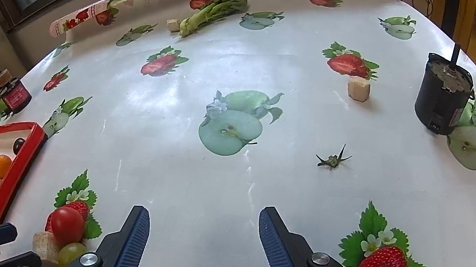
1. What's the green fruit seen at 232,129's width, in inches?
2.3
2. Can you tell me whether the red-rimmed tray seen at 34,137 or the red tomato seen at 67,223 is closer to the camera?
red tomato
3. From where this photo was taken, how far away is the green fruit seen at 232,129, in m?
0.234
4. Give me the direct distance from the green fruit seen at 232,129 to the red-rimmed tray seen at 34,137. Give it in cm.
26.1
